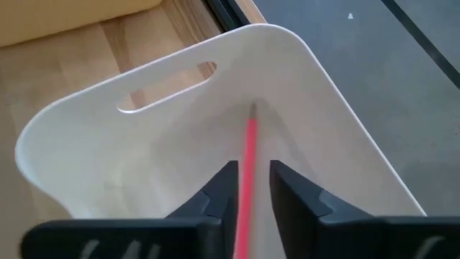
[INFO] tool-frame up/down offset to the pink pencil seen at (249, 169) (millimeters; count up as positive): -30
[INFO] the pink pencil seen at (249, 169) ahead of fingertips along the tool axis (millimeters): 52
